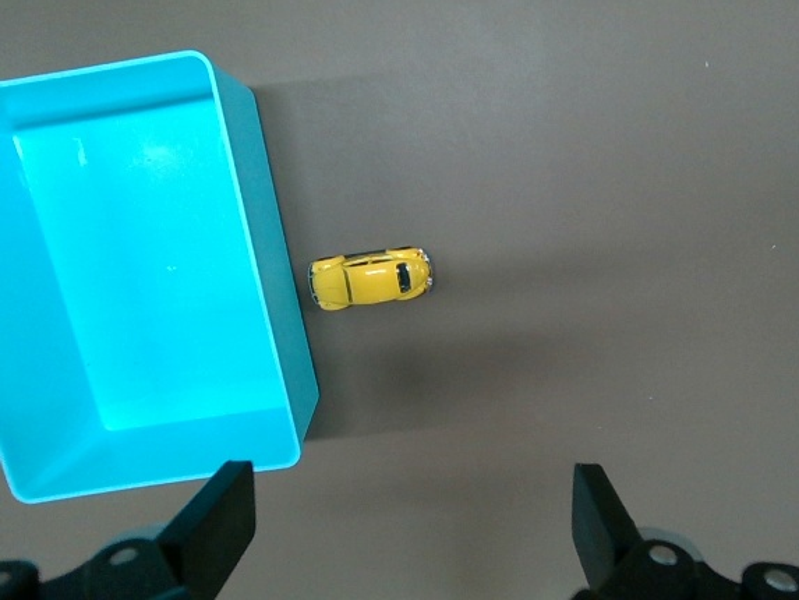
Do you know how wide the car is in millimeters? Roughly is fine. Don't use digits.
forty-six millimetres
What's the camera depth reading for the car in millimeters? Roughly is fine. Don't use digits.
four hundred sixty-seven millimetres
Actual length of the car, please. Use millimeters. Roughly is fine. Don't use digits.
one hundred nine millimetres
